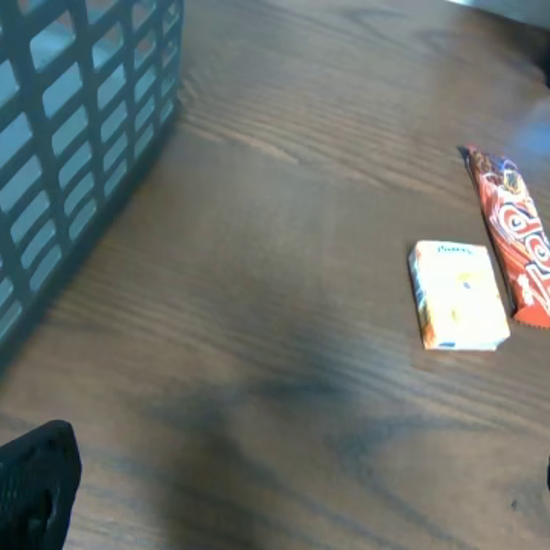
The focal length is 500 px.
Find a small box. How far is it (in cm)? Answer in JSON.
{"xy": [456, 291], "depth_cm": 33.4}
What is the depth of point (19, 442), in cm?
8.2
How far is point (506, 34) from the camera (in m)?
0.565
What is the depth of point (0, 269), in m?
0.218
